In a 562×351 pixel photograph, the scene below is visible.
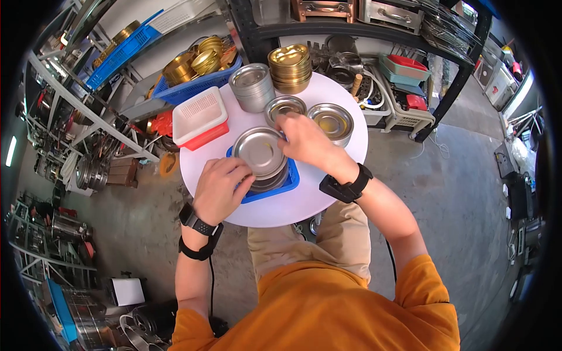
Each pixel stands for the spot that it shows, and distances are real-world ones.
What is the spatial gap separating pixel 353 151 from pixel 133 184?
2.029 m

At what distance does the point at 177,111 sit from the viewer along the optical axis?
0.502m

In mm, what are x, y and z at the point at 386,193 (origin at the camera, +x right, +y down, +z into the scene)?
(188, 30, 264)

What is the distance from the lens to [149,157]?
139.6cm

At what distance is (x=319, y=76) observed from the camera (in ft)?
1.897

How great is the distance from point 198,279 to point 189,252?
6.4 cm

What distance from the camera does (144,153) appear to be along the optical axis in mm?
1302

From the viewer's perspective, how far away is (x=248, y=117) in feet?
1.827

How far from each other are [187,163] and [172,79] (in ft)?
2.018

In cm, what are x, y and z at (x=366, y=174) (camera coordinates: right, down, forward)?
(14.4, -0.2, 26.3)

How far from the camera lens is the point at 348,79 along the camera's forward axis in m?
0.739

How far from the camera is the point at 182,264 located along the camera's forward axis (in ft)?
0.928

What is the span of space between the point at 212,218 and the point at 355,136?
40.8 cm

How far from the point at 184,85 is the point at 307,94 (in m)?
0.592

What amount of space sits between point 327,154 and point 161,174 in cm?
164.5

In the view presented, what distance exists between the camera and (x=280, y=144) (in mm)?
339

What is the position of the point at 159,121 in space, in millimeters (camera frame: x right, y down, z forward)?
(-983, -454, 1223)

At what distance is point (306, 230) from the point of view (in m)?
1.011
